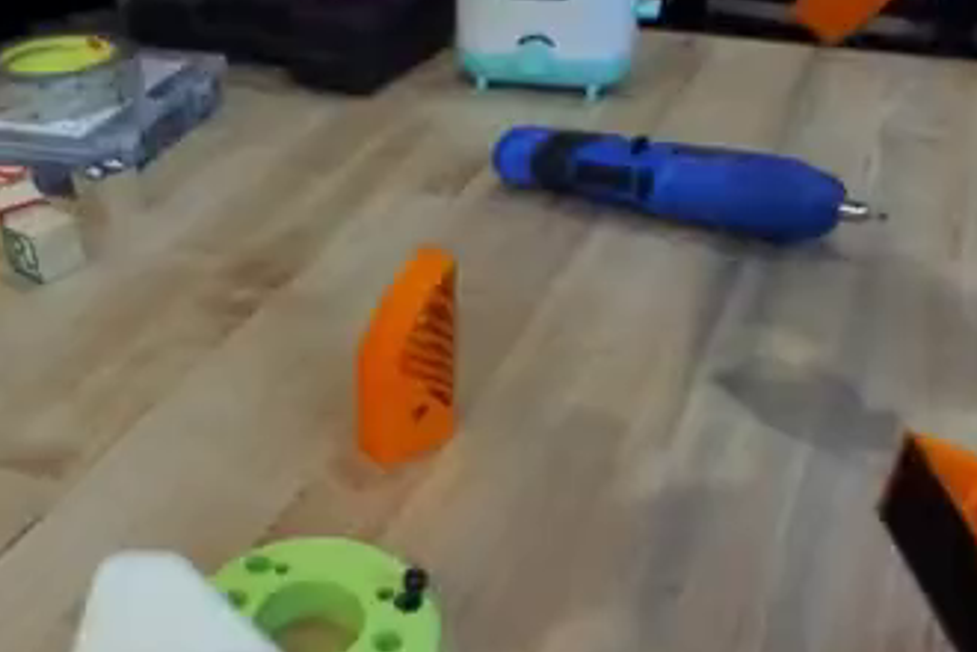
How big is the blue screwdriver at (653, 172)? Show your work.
True size ≈ 21.9 cm
Edges: (501, 139), (866, 219)
Apparent size = √((866 − 501)² + (219 − 139)²) = 374 px
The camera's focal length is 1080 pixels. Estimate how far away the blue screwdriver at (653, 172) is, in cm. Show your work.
Distance from the camera = focal length × true size ÷ apparent size = 1080 × 21.9 ÷ 374 = 63.2 cm
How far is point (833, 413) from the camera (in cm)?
48.2
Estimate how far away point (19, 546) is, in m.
0.43
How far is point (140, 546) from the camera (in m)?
0.43
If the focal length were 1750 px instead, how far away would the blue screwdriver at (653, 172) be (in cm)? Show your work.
Distance from the camera = focal length × true size ÷ apparent size = 1750 × 21.9 ÷ 374 = 102.5 cm
